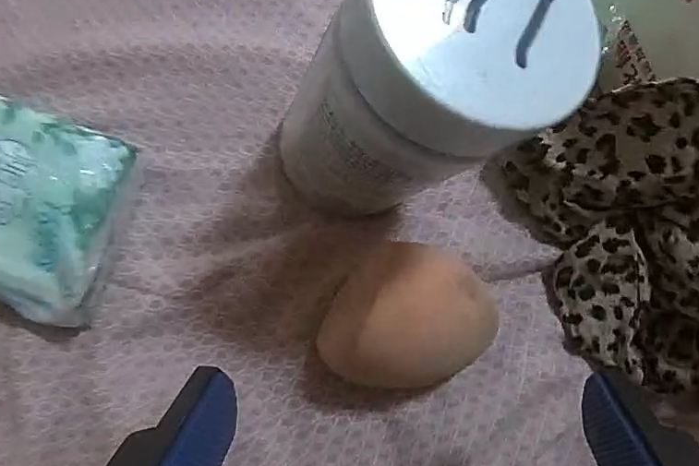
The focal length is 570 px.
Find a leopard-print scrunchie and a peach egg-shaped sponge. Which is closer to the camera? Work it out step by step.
Leopard-print scrunchie: at (641, 221), depth: about 17.7 cm
Peach egg-shaped sponge: at (407, 326), depth: about 13.6 cm
Depths: 13.6 < 17.7
Closer: peach egg-shaped sponge
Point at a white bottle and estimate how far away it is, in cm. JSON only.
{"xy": [420, 74], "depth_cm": 8.9}
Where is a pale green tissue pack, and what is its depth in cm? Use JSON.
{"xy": [8, 198], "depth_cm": 12.1}
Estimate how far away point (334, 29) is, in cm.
10.5
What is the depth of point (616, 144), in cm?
17.4
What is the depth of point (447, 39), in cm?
9.2
